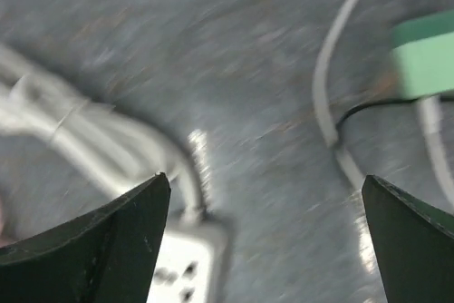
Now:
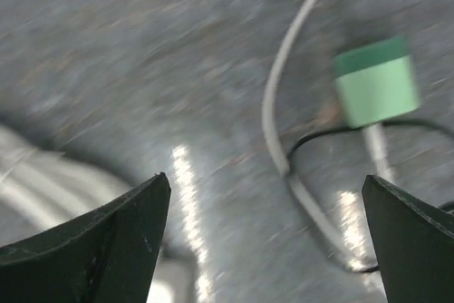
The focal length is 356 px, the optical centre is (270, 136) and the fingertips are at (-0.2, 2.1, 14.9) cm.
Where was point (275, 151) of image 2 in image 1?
[324, 119]
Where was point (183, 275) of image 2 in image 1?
[221, 238]
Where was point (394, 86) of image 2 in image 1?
out of view
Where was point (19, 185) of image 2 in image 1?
[71, 135]
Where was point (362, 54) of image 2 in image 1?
[422, 25]
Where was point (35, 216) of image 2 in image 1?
[85, 166]
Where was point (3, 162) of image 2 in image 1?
[57, 111]
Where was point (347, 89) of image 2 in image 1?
[403, 60]
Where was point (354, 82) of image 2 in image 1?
[412, 53]
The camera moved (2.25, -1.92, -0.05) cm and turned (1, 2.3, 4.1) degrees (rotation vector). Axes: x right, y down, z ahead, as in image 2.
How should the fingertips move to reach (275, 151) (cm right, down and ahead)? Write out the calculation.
Same point in image 1: (324, 119)
Lens distortion: small
Corrected for the turn = (324, 119) rotated by (-1, -2.3, -4.1) degrees = (308, 122)
Shift in x = 308 - 275 = 33 px
Pixels from centre = 308 - 270 = 38 px
Depth = (focal length × move right - pixels from centre × move ahead) / shift = (356 × 2.25 - 38 × (-0.05)) / 33 = (801 - (-1.9)) / 33 = 802.9 / 33 = 24.3 cm
Right of the camera = (x - centre x) × depth / focal length = (275 - 270) × 24.3 / 356 = 0.3 cm
Down from the camera = (y - centre y) × depth / focal length = (151 - 136) × 24.3 / 356 = 1.0 cm
Offset = (right, down, depth) - fingertips = (0.3, 1.0, 24.3) - (-0.2, 2.1, 14.9) = (0.5, -1.1, 9.4) cm
Would closing now pinch that exact spot? no
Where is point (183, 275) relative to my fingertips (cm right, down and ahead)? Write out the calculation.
Same point in image 1: (221, 238)
Lens distortion: small
Corrected for the turn = (221, 238) rotated by (-1, -2.3, -4.1) degrees = (214, 249)
Shift in x = 214 - 183 = 31 px
Pixels from centre = 214 - 270 = -56 px
Depth = (focal length × move right - pixels from centre × move ahead) / shift = (356 × 2.25 - (-56) × (-0.05)) / 31 = (801 - 2.8) / 31 = 798.2 / 31 = 25.7 cm
Right of the camera = (x - centre x) × depth / focal length = (183 - 270) × 25.7 / 356 = -6.3 cm
Down from the camera = (y - centre y) × depth / focal length = (275 - 136) × 25.7 / 356 = 10.0 cm
Offset = (right, down, depth) - fingertips = (-6.3, 10.0, 25.7) - (-0.2, 2.1, 14.9) = (-6.1, 7.9, 10.8) cm
Would closing now pinch that exact spot? no
